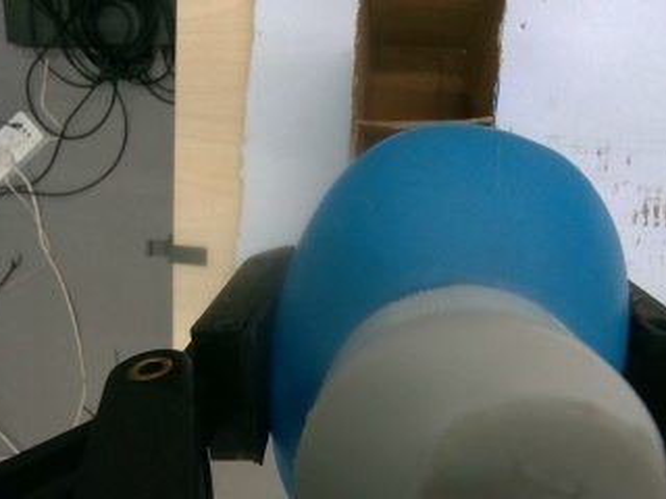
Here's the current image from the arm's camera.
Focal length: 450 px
Tell me if the surface at (127,279) is beyond 1.8 meters from the camera. Answer yes or no. -> no
What's the 3D distance the surface at (161,181) to the surface at (127,279)? -> Somewhere around 0.28 meters.
The surface at (500,34) vs the surface at (7,260): is the first one nearer the camera? Answer yes or no. -> yes
Which sits further from the lens, the surface at (161,181) or the surface at (271,246)? -> The surface at (161,181) is further.
Tell me the distance from the camera to the surface at (63,325). -> The depth is 1.32 meters.
